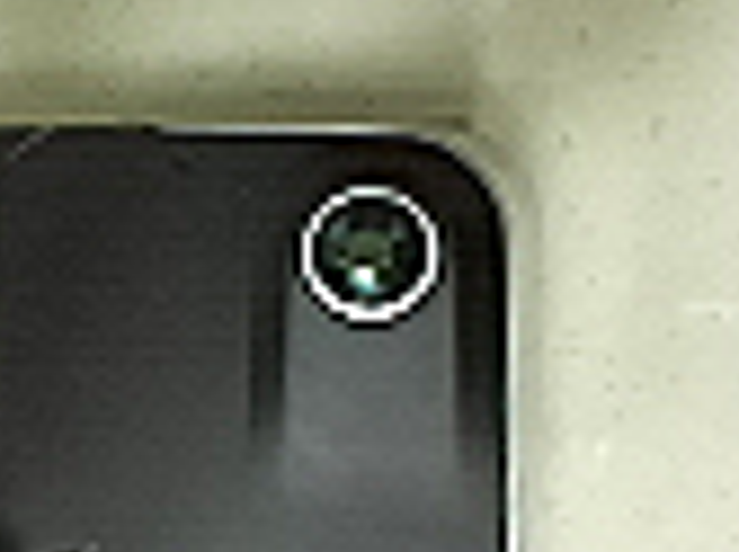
> What depth would a depth sensor at the camera report for the surface at <663, 191>?
58.8 centimeters
> camera to the surface at <672, 369> longer than camera to the surface at <387, 467>?
Yes
> How far is the surface at <485, 405> to the surface at <672, 369>?
30.2 centimeters
